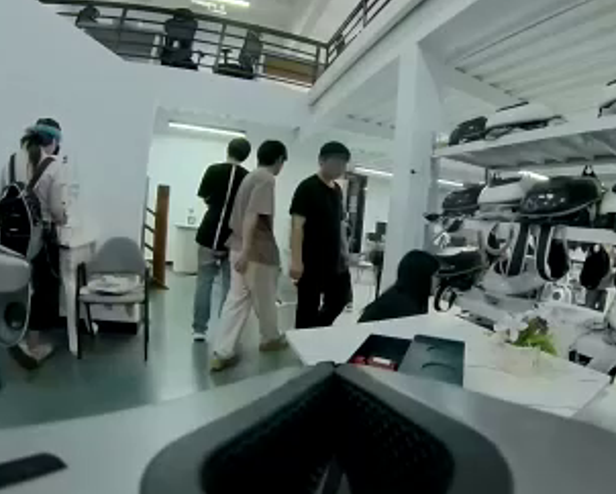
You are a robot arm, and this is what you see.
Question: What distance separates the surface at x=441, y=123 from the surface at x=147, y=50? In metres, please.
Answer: The surface at x=147, y=50 lies at a distance from the surface at x=441, y=123 of about 4.27 meters.

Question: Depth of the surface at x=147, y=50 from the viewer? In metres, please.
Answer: The surface at x=147, y=50 sits 3.74 meters from the camera.

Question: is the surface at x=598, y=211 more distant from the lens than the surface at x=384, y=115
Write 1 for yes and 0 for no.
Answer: 0

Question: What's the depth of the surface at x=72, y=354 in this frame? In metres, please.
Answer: The surface at x=72, y=354 lies at roughly 1.97 meters from the camera.

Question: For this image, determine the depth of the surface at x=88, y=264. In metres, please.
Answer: Looking through the camera, the surface at x=88, y=264 is about 2.25 meters away.

